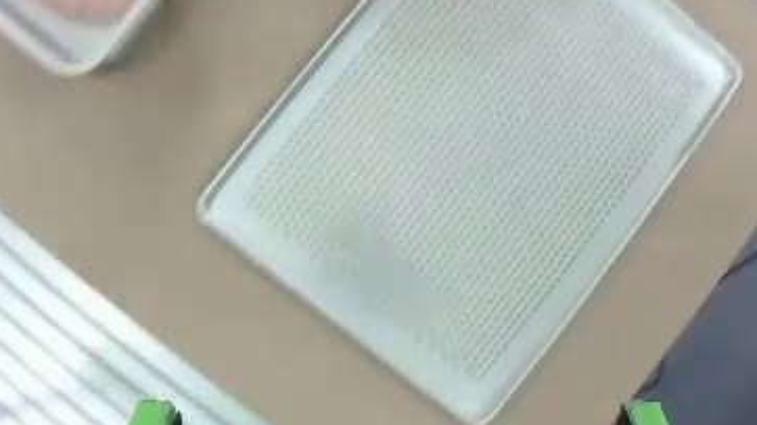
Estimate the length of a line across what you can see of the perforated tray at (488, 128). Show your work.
Real size ≈ 30.9 cm
Edges: (337, 29), (617, 254)
Size in pixels = √((617 - 337)² + (254 - 29)²) = 359 px
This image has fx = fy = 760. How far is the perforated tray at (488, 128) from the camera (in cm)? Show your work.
Depth = focal length · real size / size in pixels = 760 · 30.9 / 359 = 65.4 cm
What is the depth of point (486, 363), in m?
0.633
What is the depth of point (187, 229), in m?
0.623
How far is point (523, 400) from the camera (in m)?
0.638
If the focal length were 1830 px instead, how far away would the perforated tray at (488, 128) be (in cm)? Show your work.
Depth = focal length · real size / size in pixels = 1830 · 30.9 / 359 = 157.5 cm
